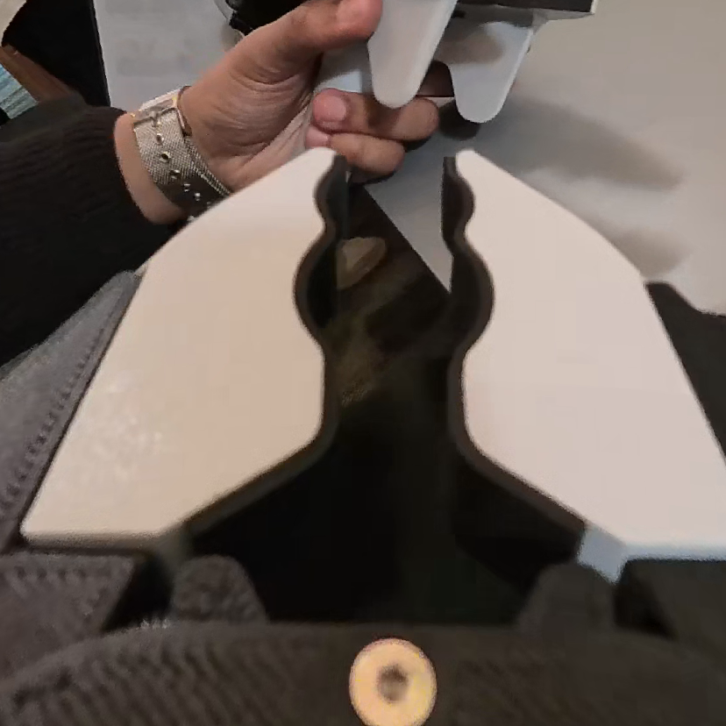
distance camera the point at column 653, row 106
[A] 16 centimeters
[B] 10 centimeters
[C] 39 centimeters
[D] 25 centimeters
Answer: D
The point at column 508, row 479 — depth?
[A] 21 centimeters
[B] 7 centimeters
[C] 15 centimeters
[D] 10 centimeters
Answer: B
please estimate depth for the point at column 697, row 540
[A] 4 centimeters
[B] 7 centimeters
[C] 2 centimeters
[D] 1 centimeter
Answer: B
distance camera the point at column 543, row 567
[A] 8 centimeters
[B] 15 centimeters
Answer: A
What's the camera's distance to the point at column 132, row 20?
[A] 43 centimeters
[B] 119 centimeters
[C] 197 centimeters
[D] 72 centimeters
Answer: D
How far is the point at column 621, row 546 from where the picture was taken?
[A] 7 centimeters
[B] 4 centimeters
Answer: A
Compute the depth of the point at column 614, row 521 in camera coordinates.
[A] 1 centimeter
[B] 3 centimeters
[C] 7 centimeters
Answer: C
